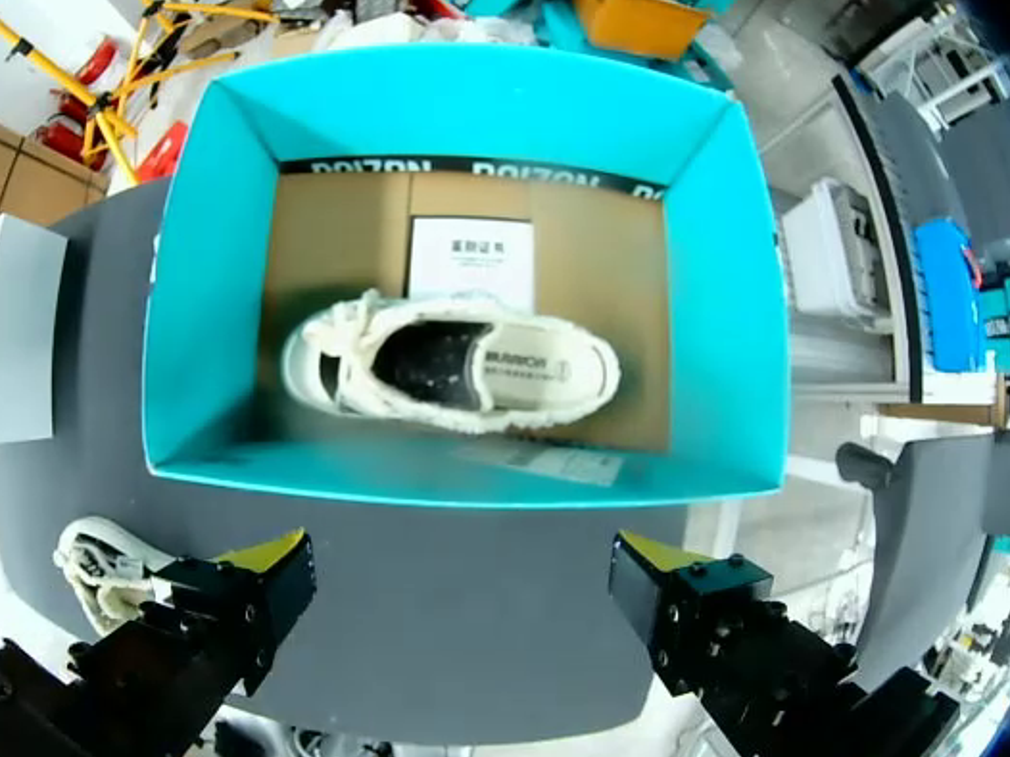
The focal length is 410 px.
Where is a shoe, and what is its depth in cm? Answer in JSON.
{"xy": [461, 364], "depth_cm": 25.7}
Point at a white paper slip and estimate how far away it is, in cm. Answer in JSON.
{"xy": [457, 254], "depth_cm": 34.6}
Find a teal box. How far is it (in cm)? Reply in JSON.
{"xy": [265, 116], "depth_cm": 24.7}
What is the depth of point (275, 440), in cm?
32.7
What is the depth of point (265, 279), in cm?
34.2
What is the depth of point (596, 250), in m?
0.34
